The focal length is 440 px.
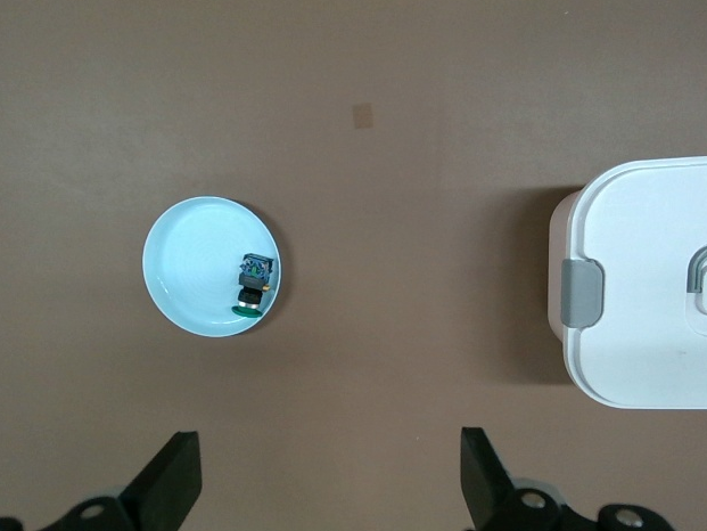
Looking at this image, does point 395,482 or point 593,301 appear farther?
point 395,482

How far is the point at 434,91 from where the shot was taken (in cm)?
53.7

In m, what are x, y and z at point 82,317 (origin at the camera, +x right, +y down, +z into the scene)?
(-0.383, 0.073, 0.625)

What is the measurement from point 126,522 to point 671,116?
2.107 feet

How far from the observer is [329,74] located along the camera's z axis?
0.546 metres

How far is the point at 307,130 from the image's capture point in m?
0.559

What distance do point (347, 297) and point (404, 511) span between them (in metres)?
0.320

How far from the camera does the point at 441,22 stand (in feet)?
1.725

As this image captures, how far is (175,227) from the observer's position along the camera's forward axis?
0.591 meters

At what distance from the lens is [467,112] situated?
537mm

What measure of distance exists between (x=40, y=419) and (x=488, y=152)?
2.431ft

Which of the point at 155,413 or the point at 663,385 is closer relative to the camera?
the point at 663,385

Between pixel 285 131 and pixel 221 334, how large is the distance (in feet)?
0.906

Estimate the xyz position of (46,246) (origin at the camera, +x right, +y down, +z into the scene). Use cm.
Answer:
(-42.7, -2.6, 61.5)

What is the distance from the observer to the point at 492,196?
0.548 metres

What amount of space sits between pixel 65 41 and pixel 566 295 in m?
0.673

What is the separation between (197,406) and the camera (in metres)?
0.628

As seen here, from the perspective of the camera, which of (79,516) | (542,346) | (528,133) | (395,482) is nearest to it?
(79,516)

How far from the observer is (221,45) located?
1.818 feet

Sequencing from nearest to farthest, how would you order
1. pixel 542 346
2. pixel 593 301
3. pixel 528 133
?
pixel 593 301
pixel 528 133
pixel 542 346

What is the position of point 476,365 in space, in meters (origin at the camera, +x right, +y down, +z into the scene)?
(0.163, 0.132, 0.581)

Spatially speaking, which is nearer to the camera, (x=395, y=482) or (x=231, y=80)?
(x=231, y=80)

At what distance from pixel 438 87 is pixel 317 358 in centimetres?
38.2
